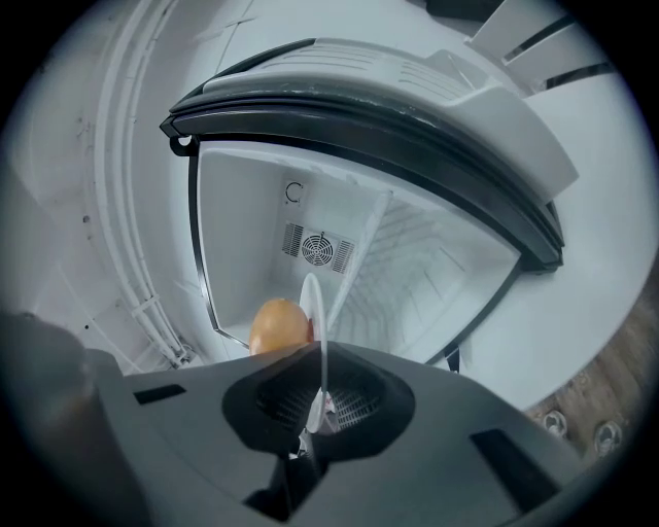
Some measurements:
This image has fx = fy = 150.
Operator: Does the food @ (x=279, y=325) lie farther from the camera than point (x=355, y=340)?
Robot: no
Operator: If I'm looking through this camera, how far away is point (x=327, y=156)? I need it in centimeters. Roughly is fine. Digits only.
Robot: 12
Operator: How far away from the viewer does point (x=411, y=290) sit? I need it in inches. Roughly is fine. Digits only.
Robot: 14
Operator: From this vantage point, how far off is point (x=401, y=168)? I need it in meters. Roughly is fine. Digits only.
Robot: 0.11
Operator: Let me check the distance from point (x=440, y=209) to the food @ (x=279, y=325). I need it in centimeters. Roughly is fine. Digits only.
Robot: 19
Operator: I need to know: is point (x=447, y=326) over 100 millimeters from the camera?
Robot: yes
